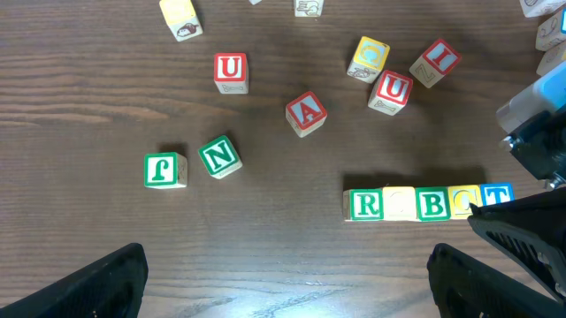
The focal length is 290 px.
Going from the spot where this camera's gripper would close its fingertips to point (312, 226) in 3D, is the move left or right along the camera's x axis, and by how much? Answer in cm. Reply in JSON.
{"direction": "right", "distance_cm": 2.8}

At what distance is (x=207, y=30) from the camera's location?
317 millimetres

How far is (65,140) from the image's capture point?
0.293 meters

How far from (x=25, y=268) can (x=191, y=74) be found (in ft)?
0.811

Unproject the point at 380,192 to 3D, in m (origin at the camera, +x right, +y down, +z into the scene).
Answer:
(0.086, 0.030, 0.260)

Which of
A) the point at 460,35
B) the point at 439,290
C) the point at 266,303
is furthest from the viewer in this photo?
the point at 460,35

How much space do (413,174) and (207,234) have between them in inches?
8.47

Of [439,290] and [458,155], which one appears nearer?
[439,290]

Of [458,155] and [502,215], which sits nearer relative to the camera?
[502,215]

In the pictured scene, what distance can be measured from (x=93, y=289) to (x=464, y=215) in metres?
0.281

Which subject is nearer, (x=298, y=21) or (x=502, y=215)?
(x=502, y=215)

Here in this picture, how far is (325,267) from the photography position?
277 millimetres

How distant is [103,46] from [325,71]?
0.244 meters

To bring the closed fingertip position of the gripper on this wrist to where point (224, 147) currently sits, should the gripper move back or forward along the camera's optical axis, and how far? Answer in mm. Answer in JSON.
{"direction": "forward", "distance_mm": 168}

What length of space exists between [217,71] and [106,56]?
13.6 cm

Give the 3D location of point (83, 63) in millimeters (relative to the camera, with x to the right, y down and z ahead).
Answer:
(-218, -104, 308)

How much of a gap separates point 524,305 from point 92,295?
0.100 metres

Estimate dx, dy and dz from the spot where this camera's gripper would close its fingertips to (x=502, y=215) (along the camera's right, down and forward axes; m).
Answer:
(0.130, -0.001, 0.073)

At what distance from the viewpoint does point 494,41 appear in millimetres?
320

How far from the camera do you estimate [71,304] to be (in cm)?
6.7

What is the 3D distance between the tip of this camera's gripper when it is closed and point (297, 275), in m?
0.196

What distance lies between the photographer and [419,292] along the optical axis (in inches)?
10.79

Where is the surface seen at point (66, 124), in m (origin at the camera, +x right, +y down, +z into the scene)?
(-0.227, -0.037, 0.296)

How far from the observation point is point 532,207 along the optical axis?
0.512 feet

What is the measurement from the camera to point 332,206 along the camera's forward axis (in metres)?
0.286

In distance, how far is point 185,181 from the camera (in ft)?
0.921

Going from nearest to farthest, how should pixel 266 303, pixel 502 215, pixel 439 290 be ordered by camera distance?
pixel 439 290, pixel 502 215, pixel 266 303
